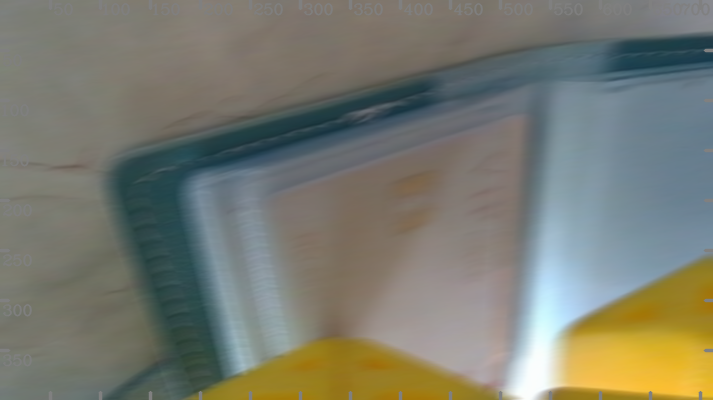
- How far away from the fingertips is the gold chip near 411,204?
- 1.4 inches
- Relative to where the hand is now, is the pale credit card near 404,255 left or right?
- right
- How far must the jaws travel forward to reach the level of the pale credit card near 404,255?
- 0.3 inches
